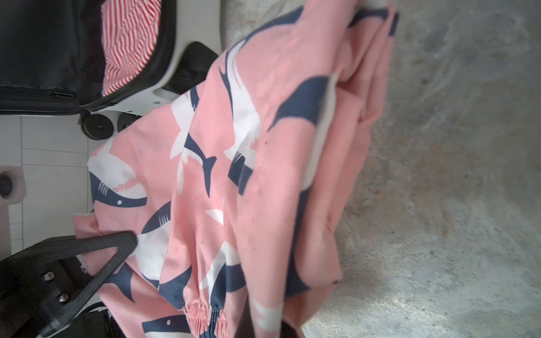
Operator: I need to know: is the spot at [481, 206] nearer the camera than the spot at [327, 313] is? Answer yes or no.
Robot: Yes.
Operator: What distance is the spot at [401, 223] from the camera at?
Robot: I'd say 17.0 centimeters.
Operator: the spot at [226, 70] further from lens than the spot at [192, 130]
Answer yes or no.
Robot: No.
